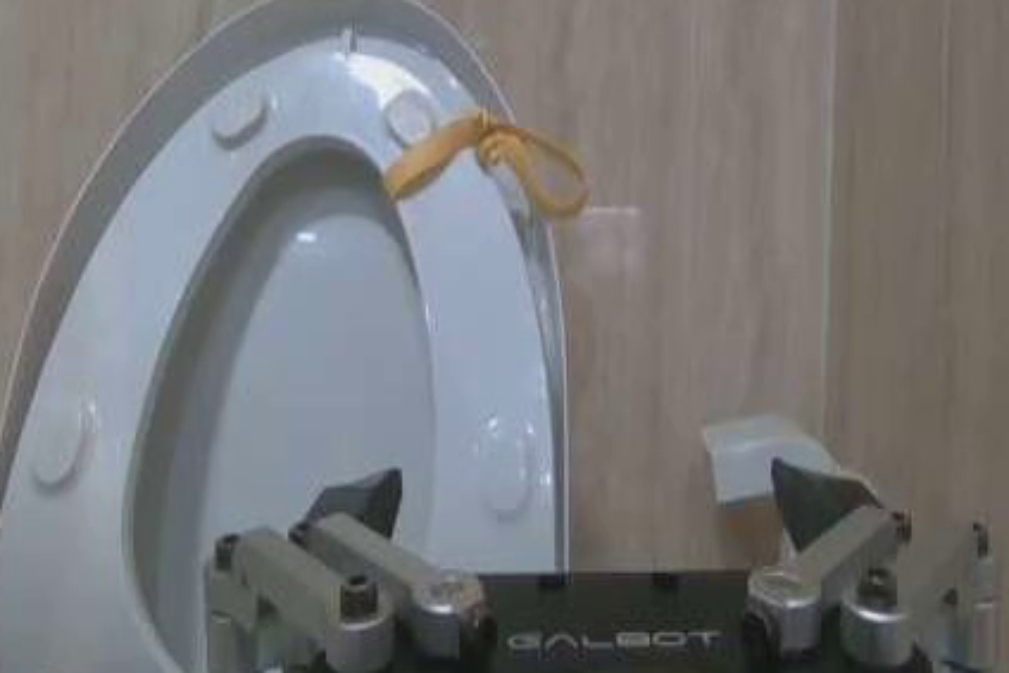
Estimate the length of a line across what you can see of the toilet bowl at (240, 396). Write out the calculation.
Physical size ≈ 37.4 cm
Edge pixels: (10, 394), (562, 401)
Apparent size = √((562 − 10)² + (401 − 394)²) = 552 px
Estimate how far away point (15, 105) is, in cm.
71.6
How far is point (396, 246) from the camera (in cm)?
59.2
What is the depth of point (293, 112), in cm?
57.7
